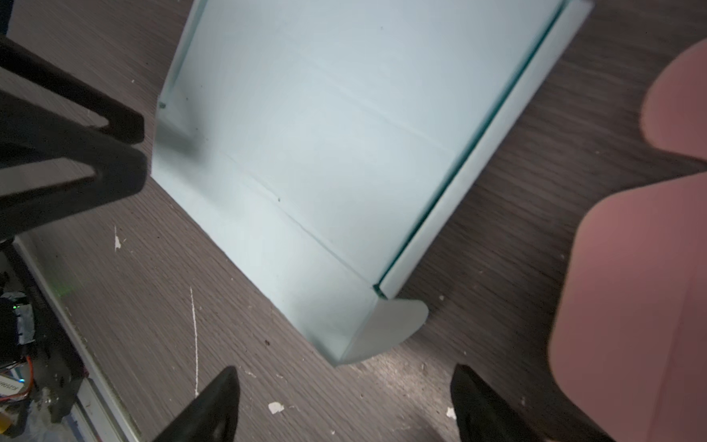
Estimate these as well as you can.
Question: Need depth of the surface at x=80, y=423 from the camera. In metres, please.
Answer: That's 0.237m.

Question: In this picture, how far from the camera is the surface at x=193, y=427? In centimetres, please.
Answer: 6.3cm from the camera.

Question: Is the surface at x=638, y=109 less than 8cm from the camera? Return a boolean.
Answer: False

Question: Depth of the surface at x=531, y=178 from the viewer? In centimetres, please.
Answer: Estimated at 11.5cm.

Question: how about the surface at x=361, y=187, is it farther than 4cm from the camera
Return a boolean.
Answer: True

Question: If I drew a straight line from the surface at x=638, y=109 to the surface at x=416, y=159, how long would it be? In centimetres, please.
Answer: I get 8.8cm.

